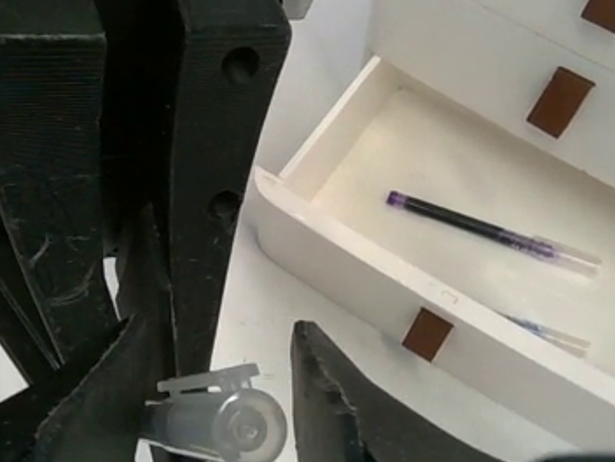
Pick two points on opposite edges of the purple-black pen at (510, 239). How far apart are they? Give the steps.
Physical size ~ 14.3 cm
Edges: (386, 199), (597, 267)
Apparent size = sqrt((597 - 386)**2 + (267 - 199)**2) = 222 px
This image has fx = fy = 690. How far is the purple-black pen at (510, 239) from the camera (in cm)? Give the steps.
Distance = focal length * physical size / apparent size = 690 * 14.3 / 222 = 44.4 cm
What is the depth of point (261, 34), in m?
0.124
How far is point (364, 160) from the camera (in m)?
0.491
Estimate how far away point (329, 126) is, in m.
0.427
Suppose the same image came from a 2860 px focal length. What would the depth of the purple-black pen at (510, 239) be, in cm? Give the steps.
Distance = focal length * physical size / apparent size = 2860 * 14.3 / 222 = 184.2 cm
